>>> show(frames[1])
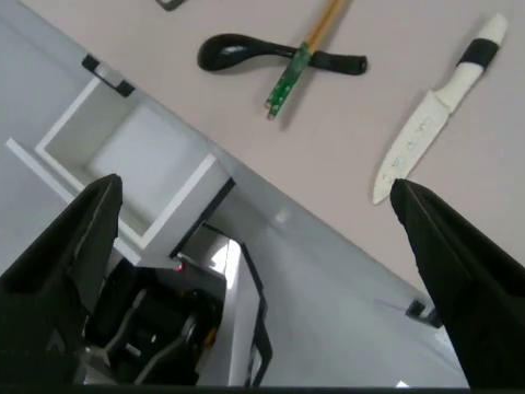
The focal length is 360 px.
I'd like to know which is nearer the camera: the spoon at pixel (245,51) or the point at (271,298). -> Pretty sure it's the spoon at pixel (245,51).
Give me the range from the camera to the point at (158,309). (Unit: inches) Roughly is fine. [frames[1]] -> Close to 37 inches.
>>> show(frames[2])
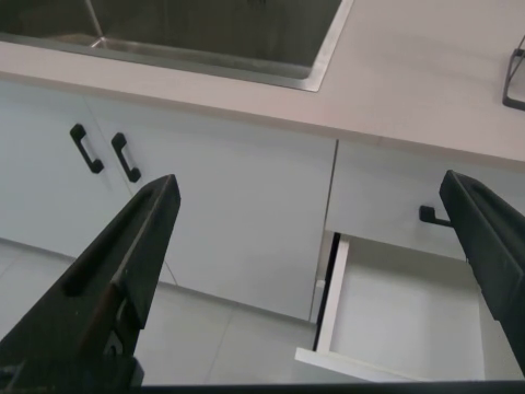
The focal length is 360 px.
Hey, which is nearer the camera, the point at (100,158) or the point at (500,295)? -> Pretty sure it's the point at (500,295).
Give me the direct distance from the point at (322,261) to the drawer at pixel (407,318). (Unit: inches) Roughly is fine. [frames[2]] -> I get 8 inches.
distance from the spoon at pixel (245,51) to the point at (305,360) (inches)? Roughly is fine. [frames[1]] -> About 36 inches, straight-line.
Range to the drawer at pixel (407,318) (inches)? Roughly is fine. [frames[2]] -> The drawer at pixel (407,318) sits about 26 inches away.
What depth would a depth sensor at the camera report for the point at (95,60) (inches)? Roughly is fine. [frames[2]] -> It's 19 inches away.
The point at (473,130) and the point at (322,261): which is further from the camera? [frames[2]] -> The point at (322,261) sits farther back.
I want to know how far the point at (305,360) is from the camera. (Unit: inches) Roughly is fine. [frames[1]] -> About 40 inches.
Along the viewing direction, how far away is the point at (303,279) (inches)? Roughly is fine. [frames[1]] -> I'd estimate 42 inches.
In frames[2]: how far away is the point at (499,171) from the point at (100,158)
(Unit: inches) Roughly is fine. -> The distance is about 23 inches.
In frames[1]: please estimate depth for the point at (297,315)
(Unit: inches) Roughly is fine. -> Maybe 41 inches.
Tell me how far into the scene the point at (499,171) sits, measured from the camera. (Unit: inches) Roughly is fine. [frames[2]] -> The camera is 15 inches from the point at (499,171).
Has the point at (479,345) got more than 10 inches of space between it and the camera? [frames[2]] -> yes
